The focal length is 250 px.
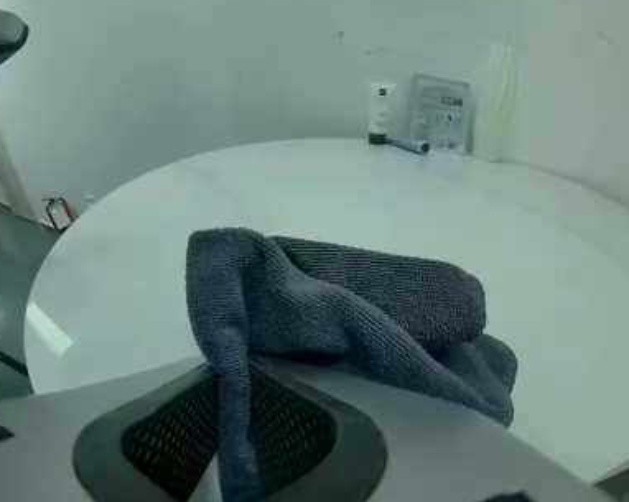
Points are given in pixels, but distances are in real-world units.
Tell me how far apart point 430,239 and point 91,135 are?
1.190 m

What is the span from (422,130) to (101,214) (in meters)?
0.564

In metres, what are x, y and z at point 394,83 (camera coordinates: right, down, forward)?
(0.179, -0.330, 0.455)

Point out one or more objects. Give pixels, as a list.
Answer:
- tabletop (568, 264)

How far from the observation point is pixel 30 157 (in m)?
0.866

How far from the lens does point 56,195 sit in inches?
39.40

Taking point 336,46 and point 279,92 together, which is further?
point 279,92

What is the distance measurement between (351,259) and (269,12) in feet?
1.962

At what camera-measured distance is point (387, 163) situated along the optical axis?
0.380 metres

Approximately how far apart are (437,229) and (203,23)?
671 mm

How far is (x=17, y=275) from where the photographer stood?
0.921 meters

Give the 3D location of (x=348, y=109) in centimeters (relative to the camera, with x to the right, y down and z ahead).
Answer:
(8.5, -30.1, 50.5)

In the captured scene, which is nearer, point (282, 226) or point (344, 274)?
point (344, 274)

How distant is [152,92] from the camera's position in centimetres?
55.0

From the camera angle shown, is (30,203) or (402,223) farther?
(30,203)

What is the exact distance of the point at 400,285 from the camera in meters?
0.124

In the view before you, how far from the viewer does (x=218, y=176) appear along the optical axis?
319 mm

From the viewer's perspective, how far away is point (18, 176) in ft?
3.440
